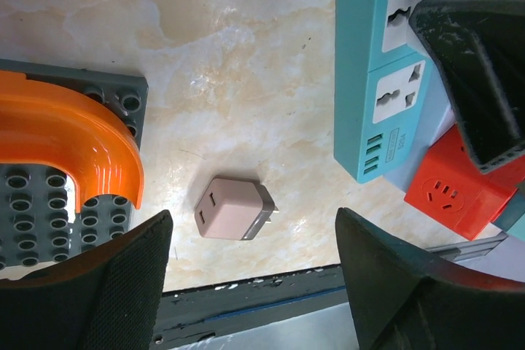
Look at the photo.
I need the distance between the fingertips and the teal power strip @ (380, 78). Reply in plain English. Approximately 4.1 inches.
How far is the brown adapter displaced sideways from the gripper fingers? Reply in plain English. It's 0.6 inches left.
Along the gripper's pointing direction, how far is the fingertip plane from the brown adapter? Reply in plain English. 1.5 inches in the pointing direction.
